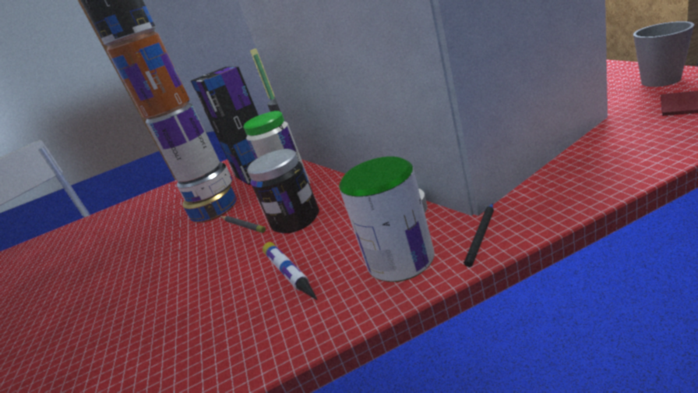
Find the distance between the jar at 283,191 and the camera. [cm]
About 55.2 cm
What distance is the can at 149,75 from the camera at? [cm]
About 60.5 cm
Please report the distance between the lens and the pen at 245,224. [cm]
About 63.5 cm
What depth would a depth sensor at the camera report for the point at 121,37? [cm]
About 57.7 cm
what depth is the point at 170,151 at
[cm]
About 65.5 cm
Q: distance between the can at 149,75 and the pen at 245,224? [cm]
About 25.0 cm
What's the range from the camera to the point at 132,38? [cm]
About 58.6 cm
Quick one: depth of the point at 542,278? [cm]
About 145.2 cm
